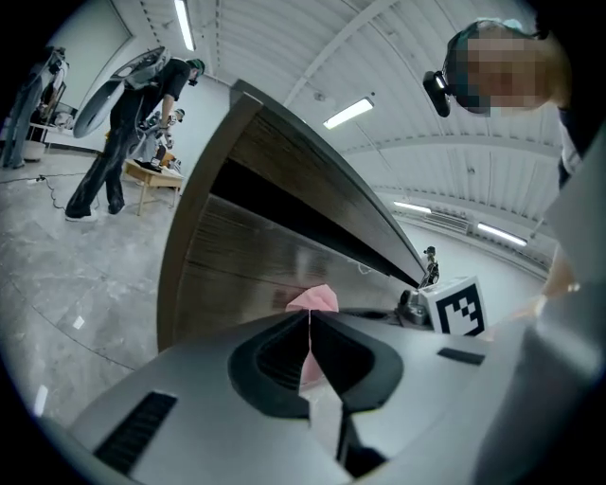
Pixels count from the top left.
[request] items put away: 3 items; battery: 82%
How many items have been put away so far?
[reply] 3 items
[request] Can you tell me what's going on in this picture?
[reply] A gripper holds something soft and pink in front of a dark wood-grain piece of furniture, in a large white room where several people are around.
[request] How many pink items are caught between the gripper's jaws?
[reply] There is one pink item between the jaws.
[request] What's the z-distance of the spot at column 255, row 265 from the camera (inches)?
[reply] 5.3 inches
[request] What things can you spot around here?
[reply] I can see a gripper, a pink item, a wood-grain piece of furniture, a cube with a black-and-white marker, people, a small wooden table and ceiling lights.
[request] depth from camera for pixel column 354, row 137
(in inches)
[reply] 105.1 inches
